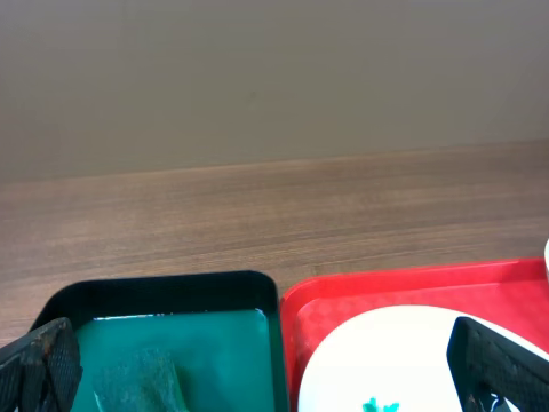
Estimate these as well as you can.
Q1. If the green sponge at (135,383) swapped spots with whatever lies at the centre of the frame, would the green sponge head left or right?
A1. right

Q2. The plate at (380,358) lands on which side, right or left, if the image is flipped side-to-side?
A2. left

